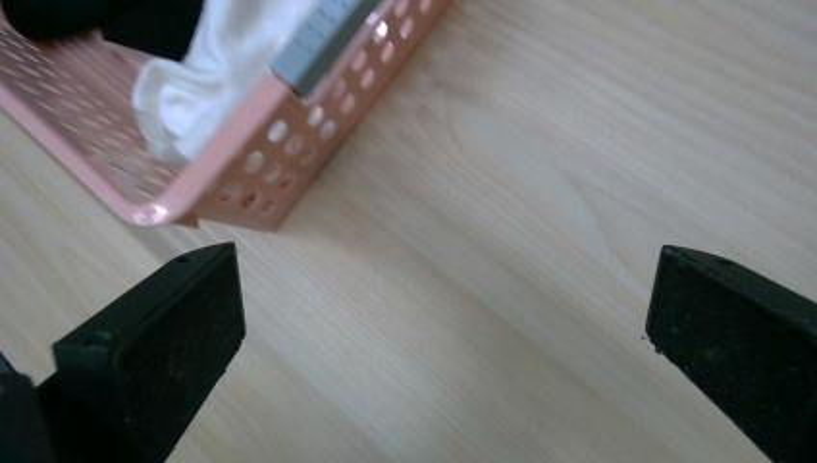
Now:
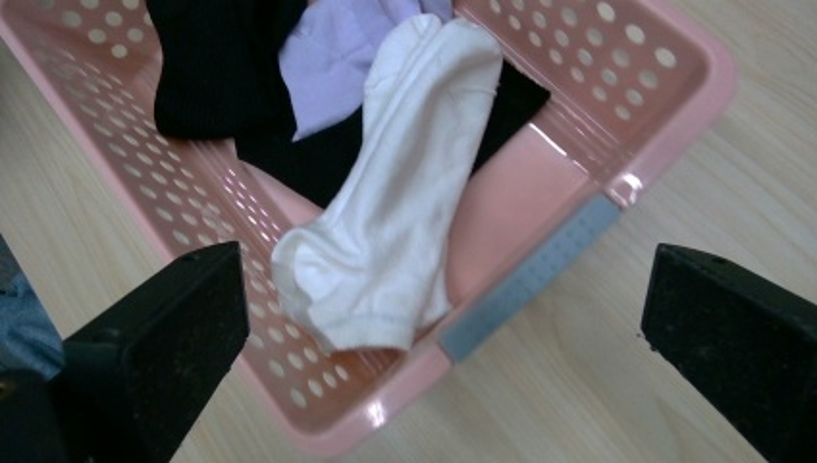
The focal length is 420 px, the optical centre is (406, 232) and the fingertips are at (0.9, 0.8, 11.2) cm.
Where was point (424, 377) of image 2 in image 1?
[257, 105]
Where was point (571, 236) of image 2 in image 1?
out of view
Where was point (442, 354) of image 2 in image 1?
[271, 75]
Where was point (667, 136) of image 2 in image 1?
out of view
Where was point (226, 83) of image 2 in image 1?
out of view
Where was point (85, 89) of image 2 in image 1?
out of view
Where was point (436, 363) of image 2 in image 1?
[267, 87]
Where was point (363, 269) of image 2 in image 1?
[225, 85]
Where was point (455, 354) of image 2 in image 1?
[290, 76]
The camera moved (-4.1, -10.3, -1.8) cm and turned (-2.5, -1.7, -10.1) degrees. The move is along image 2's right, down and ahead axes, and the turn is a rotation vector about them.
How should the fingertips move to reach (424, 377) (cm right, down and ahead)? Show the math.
Match in image 1: (257, 105)
Lens distortion: small
Corrected for the turn = (257, 105) rotated by (2.5, 1.7, 10.1) degrees = (295, 63)
Disparity in y = 63 - 377 = -314 px
Pixels from centre = 63 - 232 = -169 px
Depth = (focal length * move down - pixels from centre * move ahead) / disparity = (420 * (-10.3) - (-169) * (-1.8)) / (-314) = (-4326 - 304.2) / (-314) = -4630.2 / (-314) = 14.7 cm
Right of the camera = (x - centre x) * depth / focal length = (424 - 406) * 14.7 / 420 = 0.6 cm
Down from the camera = (y - centre y) * depth / focal length = (377 - 232) * 14.7 / 420 = 5.1 cm
Offset = (right, down, depth) - fingertips = (0.6, 5.1, 14.7) - (0.9, 0.8, 11.2) = (-0.3, 4.3, 3.5) cm
Would the fingertips close on that exact spot? no
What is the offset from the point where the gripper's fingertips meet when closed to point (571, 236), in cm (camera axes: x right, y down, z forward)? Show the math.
Match in image 1: out of view, so can't triangulate
Depth ≈ 14.4 cm
Right of the camera = (x - centre x) * depth / focal length = (571 - 406) * 14.4 / 420 = 5.7 cm
Down from the camera = (y - centre y) * depth / focal length = (236 - 232) * 14.4 / 420 = 0.1 cm
Offset = (right, down, depth) - fingertips = (5.7, 0.1, 14.4) - (0.9, 0.8, 11.2) = (4.8, -0.7, 3.2) cm
Would the fingertips close on that exact spot? no
